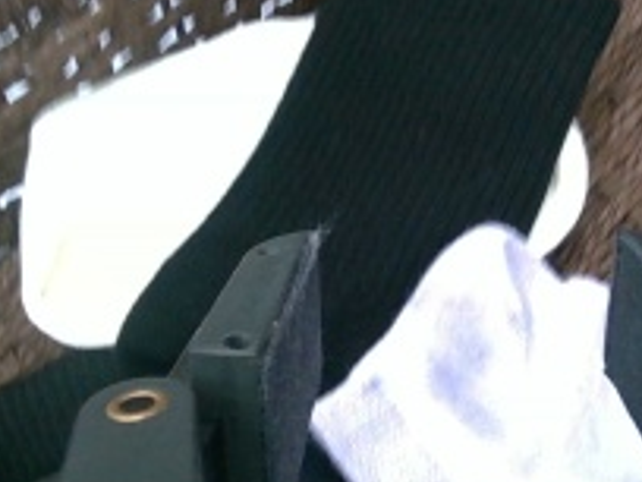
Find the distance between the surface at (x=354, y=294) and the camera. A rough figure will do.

6 inches

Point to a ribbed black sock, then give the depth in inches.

(x=435, y=137), 6 inches

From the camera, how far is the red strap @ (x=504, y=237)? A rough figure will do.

This image doesn't seem to have a red strap in it.

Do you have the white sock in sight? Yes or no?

yes

